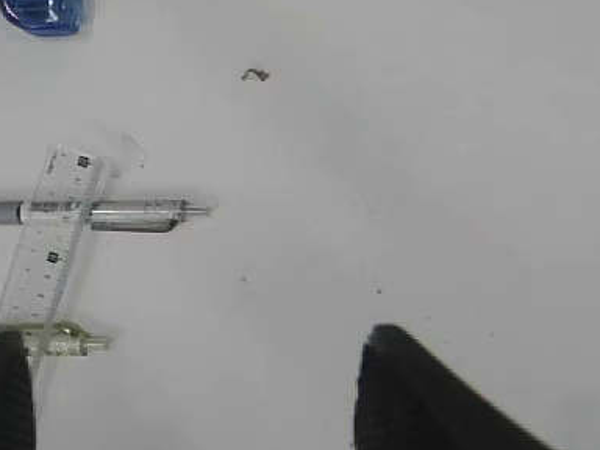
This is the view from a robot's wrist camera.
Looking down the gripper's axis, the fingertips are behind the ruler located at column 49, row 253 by 237 mm.
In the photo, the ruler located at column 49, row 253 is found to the left of the gripper.
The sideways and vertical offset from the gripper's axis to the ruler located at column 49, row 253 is 66 mm left and 115 mm down.
